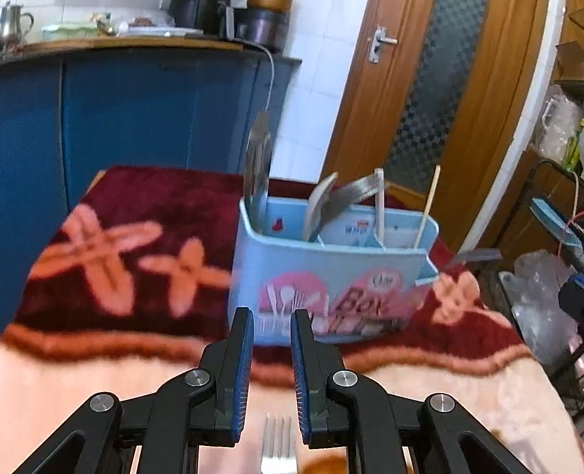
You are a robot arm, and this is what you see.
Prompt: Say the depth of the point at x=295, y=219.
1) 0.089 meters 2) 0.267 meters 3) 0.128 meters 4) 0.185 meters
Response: 2

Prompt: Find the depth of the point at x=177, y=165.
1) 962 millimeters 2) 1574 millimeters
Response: 1

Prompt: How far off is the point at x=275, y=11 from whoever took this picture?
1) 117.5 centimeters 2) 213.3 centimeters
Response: 1

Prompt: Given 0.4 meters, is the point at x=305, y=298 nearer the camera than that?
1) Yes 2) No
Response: 1

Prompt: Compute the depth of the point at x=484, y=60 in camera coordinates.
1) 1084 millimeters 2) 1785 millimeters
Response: 1

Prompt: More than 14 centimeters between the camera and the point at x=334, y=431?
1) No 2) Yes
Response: 1

